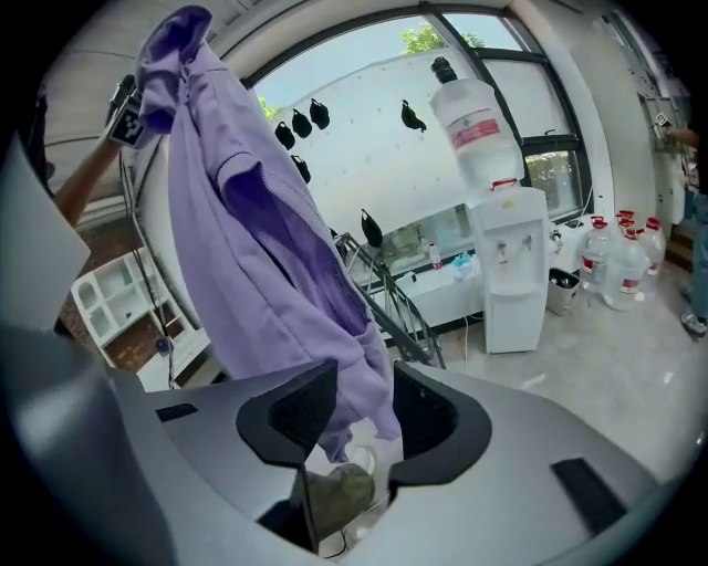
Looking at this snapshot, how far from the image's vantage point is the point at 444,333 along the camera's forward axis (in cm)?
111.8

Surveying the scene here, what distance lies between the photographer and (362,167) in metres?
1.04

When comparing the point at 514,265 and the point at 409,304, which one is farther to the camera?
the point at 409,304

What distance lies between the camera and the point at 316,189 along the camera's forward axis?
1.15 meters

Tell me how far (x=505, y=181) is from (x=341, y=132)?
3.557 ft

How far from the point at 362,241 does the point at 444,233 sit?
63.9 cm

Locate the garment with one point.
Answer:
[256, 244]

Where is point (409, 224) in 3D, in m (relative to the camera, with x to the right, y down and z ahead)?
(0.351, -0.431, 1.196)

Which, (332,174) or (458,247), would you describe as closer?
(332,174)

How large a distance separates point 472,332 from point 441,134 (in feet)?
4.54

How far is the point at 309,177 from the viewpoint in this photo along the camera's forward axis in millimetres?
1096

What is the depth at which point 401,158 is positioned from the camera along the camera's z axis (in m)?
0.98

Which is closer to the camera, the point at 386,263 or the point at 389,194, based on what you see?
the point at 389,194

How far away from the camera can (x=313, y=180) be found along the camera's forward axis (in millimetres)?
1116

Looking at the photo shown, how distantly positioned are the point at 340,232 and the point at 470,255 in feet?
3.30

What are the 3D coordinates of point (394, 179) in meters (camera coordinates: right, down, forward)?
(0.219, -0.720, 1.054)

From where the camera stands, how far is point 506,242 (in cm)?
51.9

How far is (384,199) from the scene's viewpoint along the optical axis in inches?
44.27
